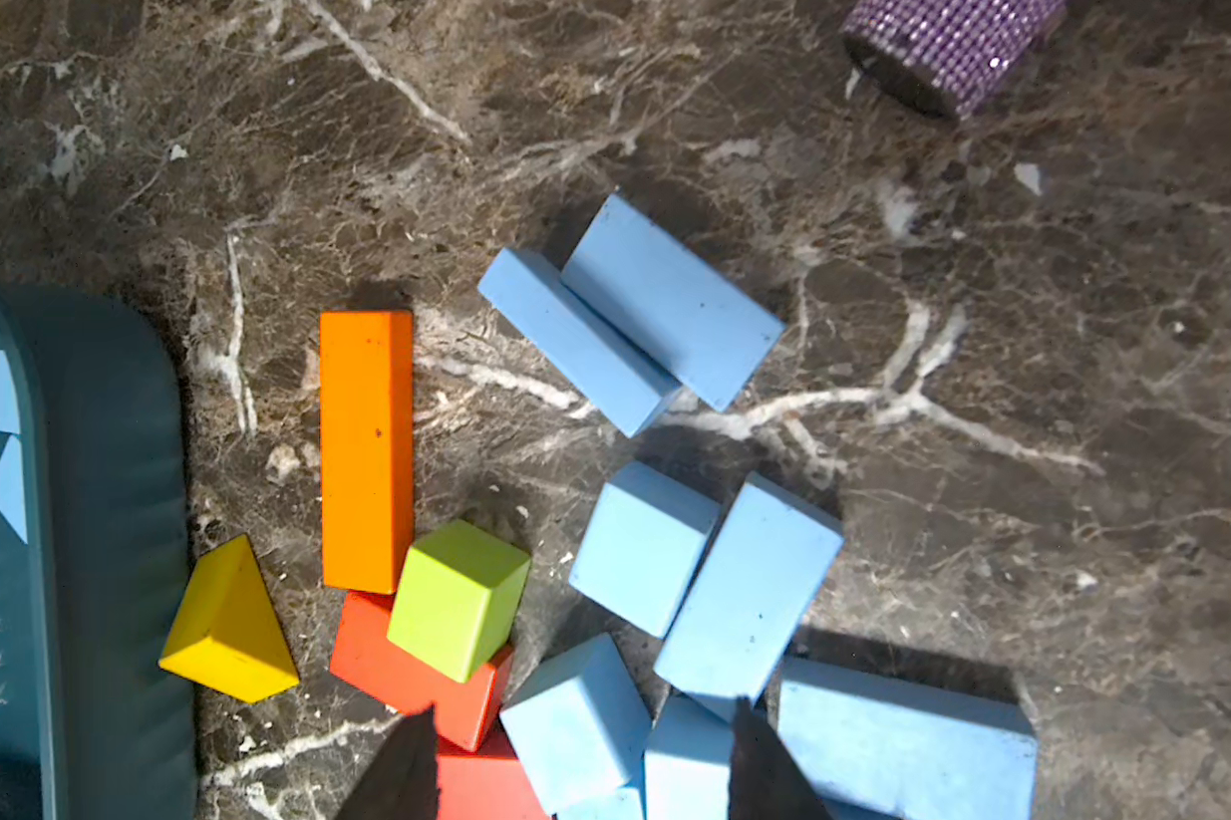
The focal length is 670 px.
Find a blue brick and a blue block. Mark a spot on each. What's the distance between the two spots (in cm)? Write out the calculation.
Blue brick: at (655, 521), depth: about 17.8 cm
Blue block: at (648, 284), depth: about 19.0 cm
Difference across the image: about 6.0 cm
Depth difference = 19.0 - 17.8 = 1.2 cm
Distance = sqrt(difference across the image^2 + depth difference^2) = sqrt(6.0^2 + 1.2^2) = 6.1 cm
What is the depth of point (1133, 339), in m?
0.17
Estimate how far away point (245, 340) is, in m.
0.26
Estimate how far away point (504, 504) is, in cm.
22.5
